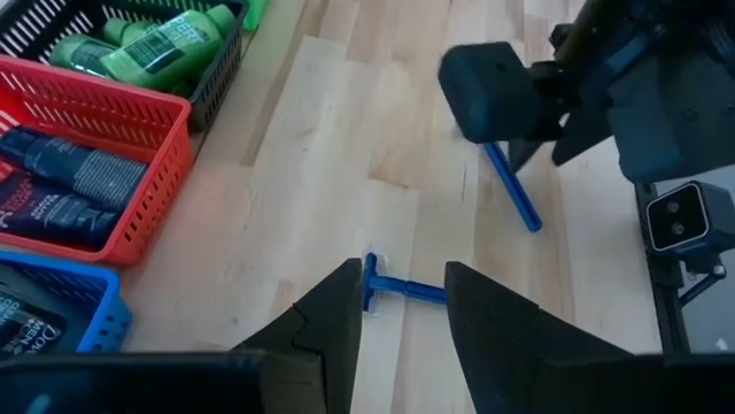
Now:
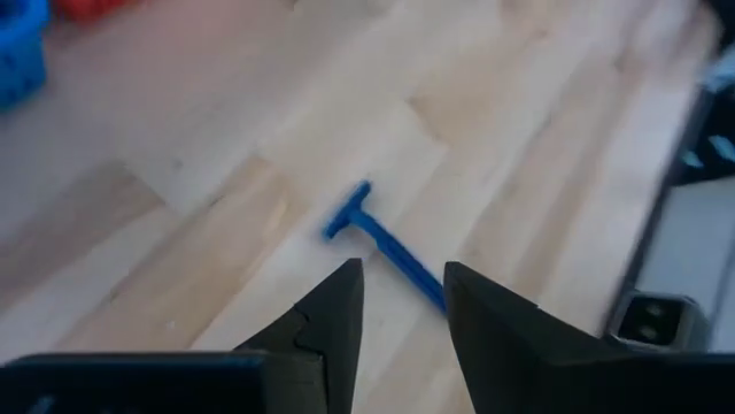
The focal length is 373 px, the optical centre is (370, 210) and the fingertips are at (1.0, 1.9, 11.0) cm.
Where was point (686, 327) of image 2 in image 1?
[708, 208]
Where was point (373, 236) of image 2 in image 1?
[398, 290]
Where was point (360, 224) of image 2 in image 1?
[382, 287]
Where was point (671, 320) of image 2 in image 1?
[692, 209]
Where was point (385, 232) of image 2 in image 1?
[404, 281]
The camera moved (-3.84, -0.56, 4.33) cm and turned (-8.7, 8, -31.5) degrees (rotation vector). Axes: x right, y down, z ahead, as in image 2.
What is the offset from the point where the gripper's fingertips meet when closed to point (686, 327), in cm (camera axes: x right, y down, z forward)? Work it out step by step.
Match in image 1: (708, 208)
Lens distortion: small
Without the rotation = (708, 208) rotated by (8.7, -8, 31.5) degrees = (592, 301)
Parallax in x = 592 - 686 = -94 px
Pixels from centre = 592 - 370 = 222 px
Depth = (focal length * move right - pixels from centre * move ahead) / parallax = (373 * (-3.84) - 222 * 4.33) / (-94) = (-1432.32 - 961.26) / (-94) = -2393.58 / (-94) = 25.5 cm
Right of the camera ~ 21.9 cm
Down from the camera ~ 8.1 cm
Offset = (right, down, depth) - fingertips = (21.9, 8.1, 25.5) - (1.0, 1.9, 11.0) = (20.9, 6.2, 14.5) cm
If I closed now, would that point be between the fingertips? no
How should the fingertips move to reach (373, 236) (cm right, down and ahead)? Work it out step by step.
Match in image 1: (398, 290)
Lens distortion: small
Without the rotation = (398, 290) rotated by (8.7, -8, 31.5) degrees = (318, 224)
Parallax in x = 318 - 373 = -55 px
Pixels from centre = 318 - 370 = -52 px
Depth = (focal length * move right - pixels from centre * move ahead) / parallax = (373 * (-3.84) - (-52) * 4.33) / (-55) = (-1432.32 - (-225.16)) / (-55) = -1207.16 / (-55) = 21.9 cm
Right of the camera = (x - centre x) * depth / focal length = (373 - 370) * 21.9 / 373 = 0.2 cm
Down from the camera = (y - centre y) * depth / focal length = (236 - 210) * 21.9 / 373 = 1.5 cm
Offset = (right, down, depth) - fingertips = (0.2, 1.5, 21.9) - (1.0, 1.9, 11.0) = (-0.8, -0.4, 10.9) cm
If I closed now, would that point be between the fingertips? no
